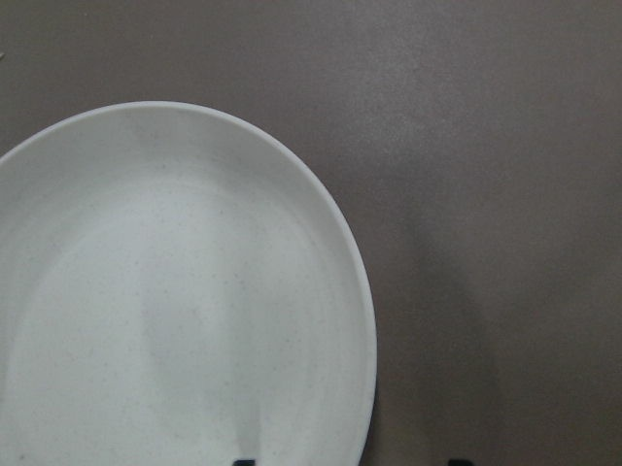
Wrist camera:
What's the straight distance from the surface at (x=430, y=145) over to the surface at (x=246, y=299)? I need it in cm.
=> 10.0 cm
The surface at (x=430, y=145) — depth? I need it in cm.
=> 18.9 cm
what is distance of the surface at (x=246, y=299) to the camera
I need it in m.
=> 0.182 m
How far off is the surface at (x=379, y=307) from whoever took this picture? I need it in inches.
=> 6.9 in
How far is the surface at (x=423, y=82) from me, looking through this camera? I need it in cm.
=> 19.8 cm
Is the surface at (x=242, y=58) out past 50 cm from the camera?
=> No
